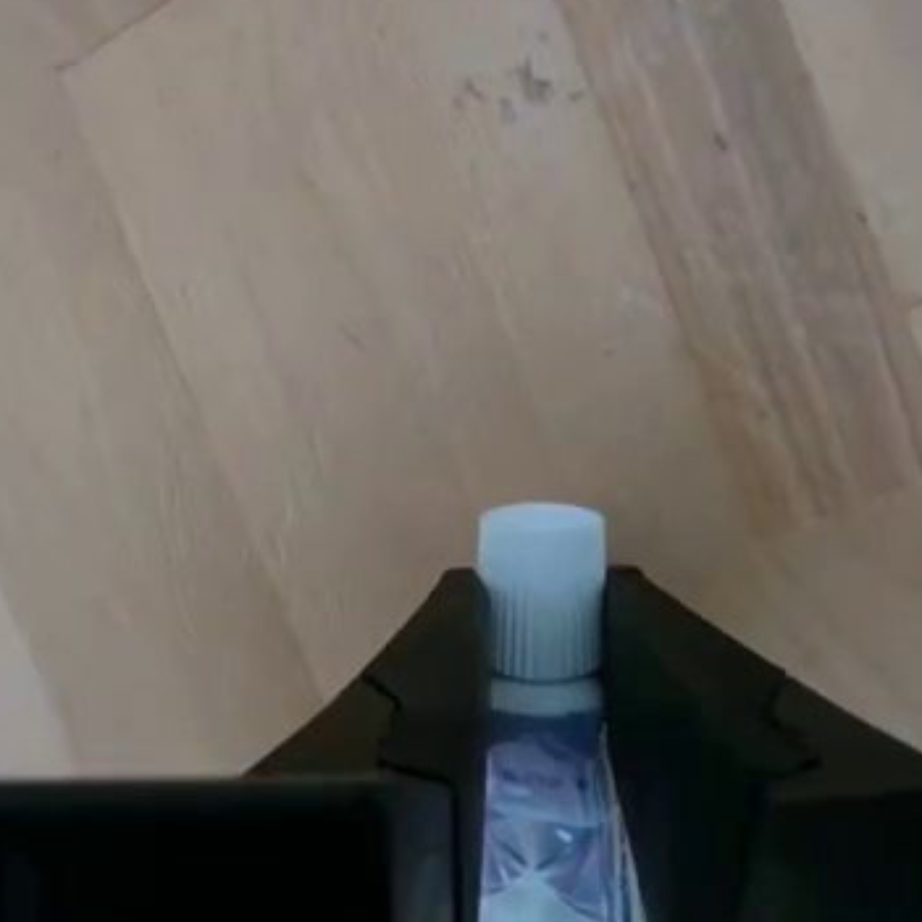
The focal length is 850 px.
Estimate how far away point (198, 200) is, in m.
0.114
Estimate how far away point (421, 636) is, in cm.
8.4
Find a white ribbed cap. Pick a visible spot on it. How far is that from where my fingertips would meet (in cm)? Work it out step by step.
Where the fingertips would meet: at (535, 603), depth ≈ 10.9 cm
White ribbed cap: at (542, 581), depth ≈ 9.4 cm
Forward = object depth - fingertip depth = 9.4 - 10.9 = -1.5 cm
Right of the fingertips ≈ -0.1 cm
Down from the fingertips ≈ -0.5 cm
Straight-line distance = √(forward² + right² + down²) = √((-1.5)² + (-0.1)² + (-0.5)²) = 1.6 cm
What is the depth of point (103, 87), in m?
0.115
